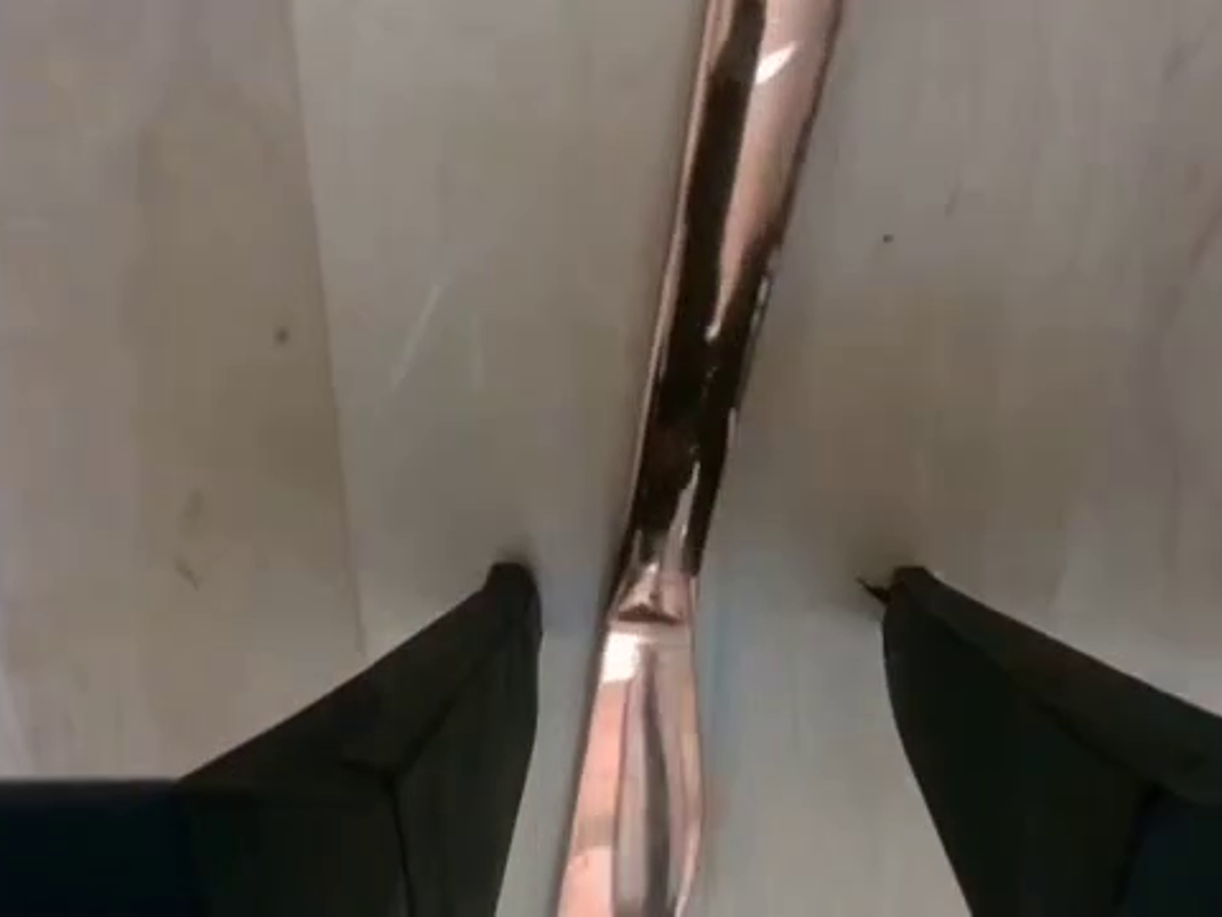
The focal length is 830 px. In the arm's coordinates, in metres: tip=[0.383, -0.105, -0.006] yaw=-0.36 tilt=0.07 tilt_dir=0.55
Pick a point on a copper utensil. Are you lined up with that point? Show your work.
Copper utensil: pixel (693, 436)
Going straight down, the gripper lands at: (702, 594)
Gap right in the picture ≈ -0.002 m
Gap up in the picture ≈ 0.023 m
Picture right, in the arm's axes = (cos(yaw), sin(yaw)) = (cos(-0.36), sin(-0.36)) = (0.936, -0.352)
Picture up, in the arm's axes = (-sin(yaw), cos(yaw)) = (0.352, 0.936)
Move = gap right × picture right + gap up × picture up = -0.002 × (0.936, -0.352) + 0.023 × (0.352, 0.936) = (0.006, 0.022) m
Target = tip + move = (0.383, -0.105) + (0.006, 0.022) = (0.389, -0.083) m
Distance to move = √(0.006² + 0.022²) = 0.023 m
Lined up (within 0.02 m)? 0.023 ≥ 0.02, so no
